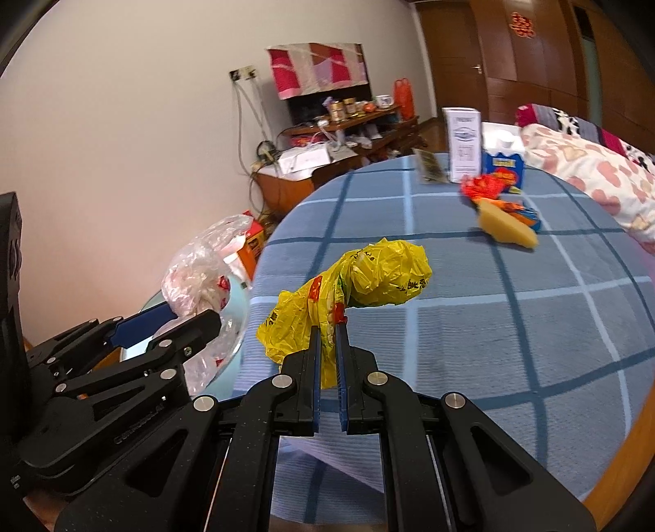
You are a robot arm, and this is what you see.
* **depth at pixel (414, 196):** 14.5 inches
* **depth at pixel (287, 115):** 57.1 inches
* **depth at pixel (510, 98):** 73.3 inches
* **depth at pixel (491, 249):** 9.8 inches
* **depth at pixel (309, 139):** 54.6 inches
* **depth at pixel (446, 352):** 7.0 inches
